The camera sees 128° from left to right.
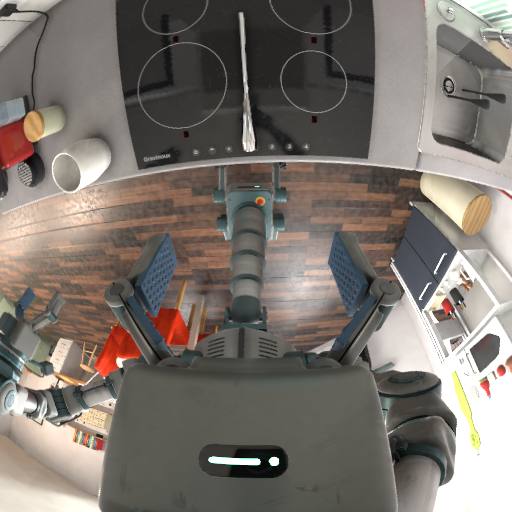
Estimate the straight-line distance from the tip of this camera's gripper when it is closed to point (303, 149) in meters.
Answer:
0.45

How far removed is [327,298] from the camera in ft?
7.30

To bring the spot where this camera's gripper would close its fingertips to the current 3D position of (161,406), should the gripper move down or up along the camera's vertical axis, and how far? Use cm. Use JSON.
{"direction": "down", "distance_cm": 4.2}

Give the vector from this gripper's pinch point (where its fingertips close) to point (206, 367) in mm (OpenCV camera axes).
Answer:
(-11, 36, -79)

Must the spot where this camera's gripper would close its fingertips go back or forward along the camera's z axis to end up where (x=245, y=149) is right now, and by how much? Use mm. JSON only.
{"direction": "forward", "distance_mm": 328}

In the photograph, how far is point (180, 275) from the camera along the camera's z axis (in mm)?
2016

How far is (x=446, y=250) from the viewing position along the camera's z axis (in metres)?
1.13

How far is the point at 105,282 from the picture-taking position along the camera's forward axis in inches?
82.67

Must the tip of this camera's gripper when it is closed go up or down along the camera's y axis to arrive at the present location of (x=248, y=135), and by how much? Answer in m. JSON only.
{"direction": "up", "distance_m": 0.252}

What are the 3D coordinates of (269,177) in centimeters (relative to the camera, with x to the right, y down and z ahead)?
(8.9, -51.8, 145.4)

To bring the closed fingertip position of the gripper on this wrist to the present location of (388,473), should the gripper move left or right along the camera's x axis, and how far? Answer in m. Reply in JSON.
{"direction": "right", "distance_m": 0.032}

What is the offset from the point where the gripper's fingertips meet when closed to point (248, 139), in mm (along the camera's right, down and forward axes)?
(-14, -244, 312)

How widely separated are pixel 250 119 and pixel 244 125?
1.8cm

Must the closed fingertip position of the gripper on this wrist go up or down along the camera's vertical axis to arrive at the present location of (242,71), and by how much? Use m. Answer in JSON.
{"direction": "up", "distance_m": 0.377}

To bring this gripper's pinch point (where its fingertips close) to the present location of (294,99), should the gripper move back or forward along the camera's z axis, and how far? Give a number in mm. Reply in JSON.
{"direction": "forward", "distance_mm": 281}

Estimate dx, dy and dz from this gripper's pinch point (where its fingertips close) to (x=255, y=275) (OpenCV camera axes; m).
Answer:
(0.001, 0.072, 0.652)

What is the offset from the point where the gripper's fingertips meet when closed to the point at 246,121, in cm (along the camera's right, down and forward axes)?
(-1.8, -27.9, 29.1)

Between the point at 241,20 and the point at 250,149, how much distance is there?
303 millimetres

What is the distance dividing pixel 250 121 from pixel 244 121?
13 mm

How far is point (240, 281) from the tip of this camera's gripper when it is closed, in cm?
64.9
